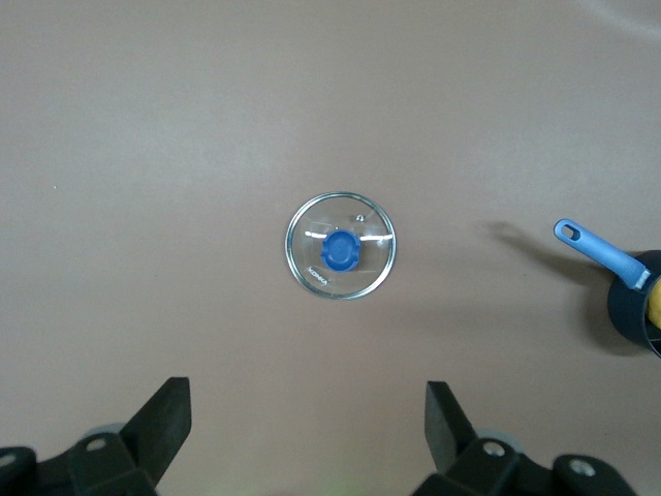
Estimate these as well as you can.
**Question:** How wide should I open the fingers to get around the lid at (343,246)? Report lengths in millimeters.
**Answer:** 173 millimeters

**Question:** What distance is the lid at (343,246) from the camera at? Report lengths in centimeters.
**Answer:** 57.9 centimeters

